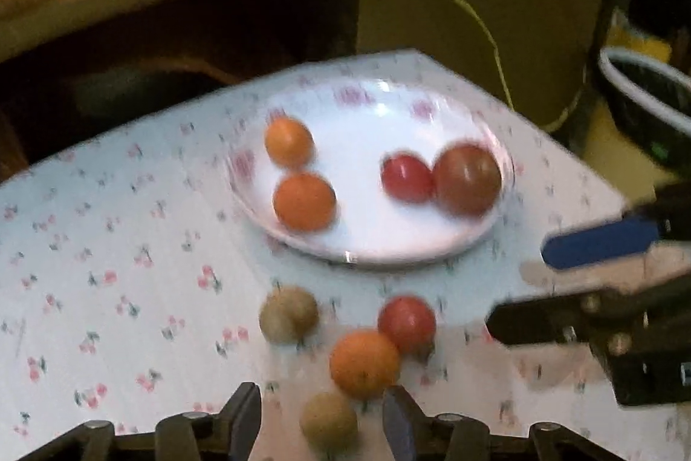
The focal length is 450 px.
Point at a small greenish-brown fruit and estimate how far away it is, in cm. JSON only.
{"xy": [329, 421], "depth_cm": 18.0}
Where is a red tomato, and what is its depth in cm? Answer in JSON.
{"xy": [407, 324], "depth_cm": 20.5}
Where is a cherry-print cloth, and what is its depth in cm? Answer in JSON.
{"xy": [47, 294], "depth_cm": 24.0}
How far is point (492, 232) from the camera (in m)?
0.270
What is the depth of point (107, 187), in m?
0.297
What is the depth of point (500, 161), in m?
0.266
